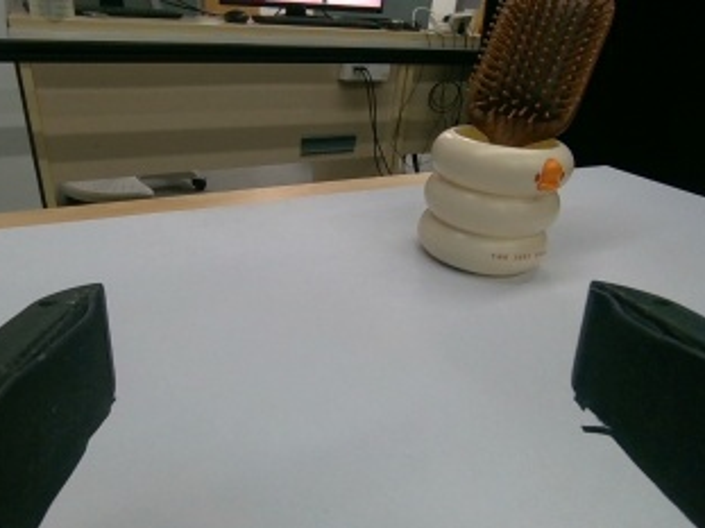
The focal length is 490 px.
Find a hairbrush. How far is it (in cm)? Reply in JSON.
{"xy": [547, 32], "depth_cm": 36.2}
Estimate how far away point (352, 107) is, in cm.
161.1
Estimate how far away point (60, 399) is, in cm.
7.2
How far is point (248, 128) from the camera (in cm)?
153.7
